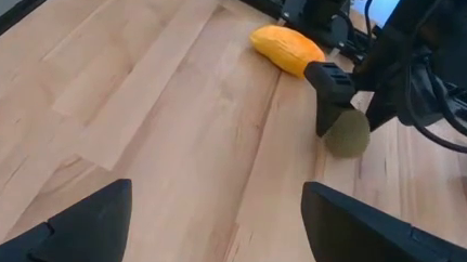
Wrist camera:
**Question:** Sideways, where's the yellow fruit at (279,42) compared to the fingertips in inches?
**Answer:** For the fingers to line up with the yellow fruit at (279,42), the hand should shift 4.6 inches right.

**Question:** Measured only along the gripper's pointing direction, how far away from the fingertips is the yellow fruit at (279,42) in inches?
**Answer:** Along the gripper's pointing direction, the yellow fruit at (279,42) lies ahead of the fingertips by 16.9 inches.

